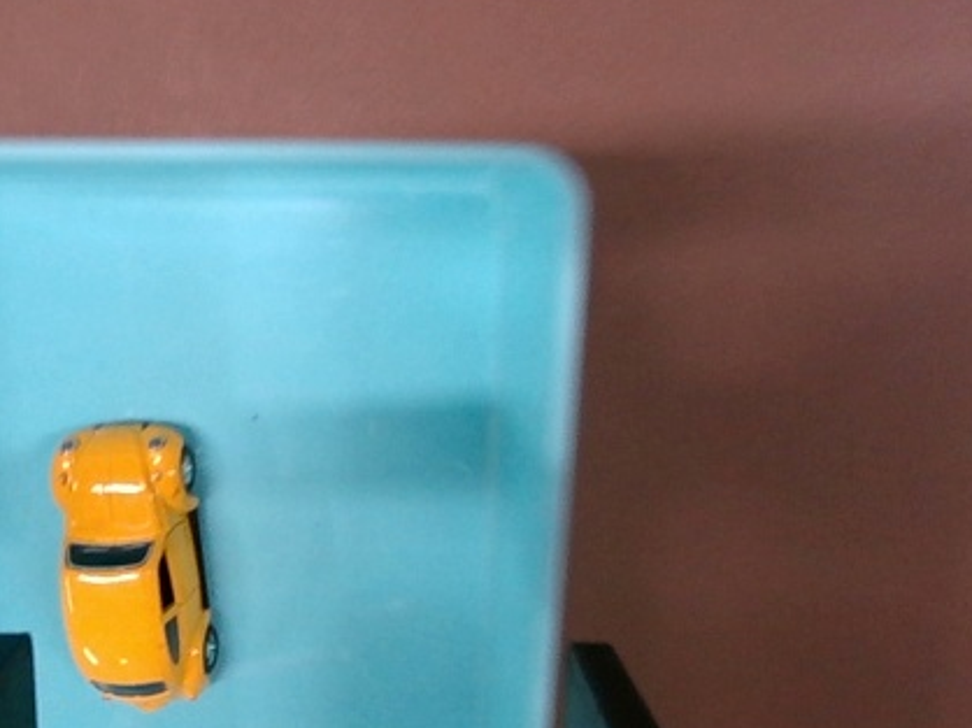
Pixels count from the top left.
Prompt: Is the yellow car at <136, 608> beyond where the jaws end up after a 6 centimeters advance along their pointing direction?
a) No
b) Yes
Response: b

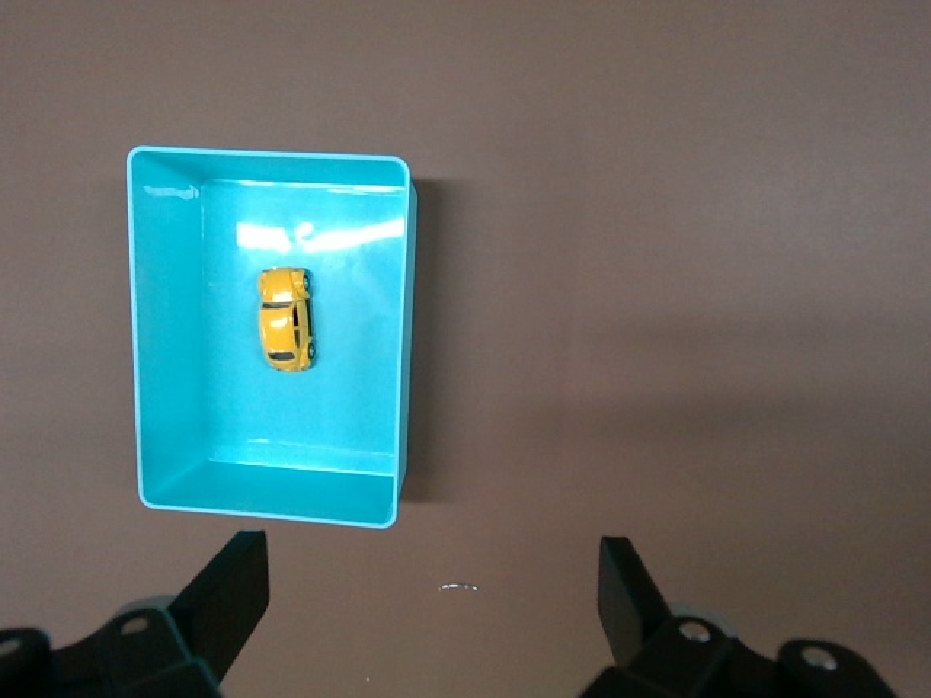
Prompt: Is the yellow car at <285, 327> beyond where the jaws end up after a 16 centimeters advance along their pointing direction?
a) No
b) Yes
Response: b

